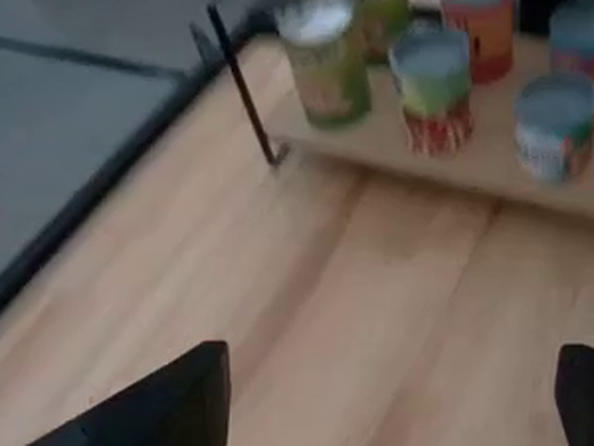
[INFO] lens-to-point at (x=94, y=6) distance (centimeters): 320.7
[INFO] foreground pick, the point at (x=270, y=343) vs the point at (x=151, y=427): point at (x=151, y=427)
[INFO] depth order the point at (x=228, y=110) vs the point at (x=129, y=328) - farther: point at (x=228, y=110)
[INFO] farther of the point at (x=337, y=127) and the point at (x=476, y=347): point at (x=337, y=127)
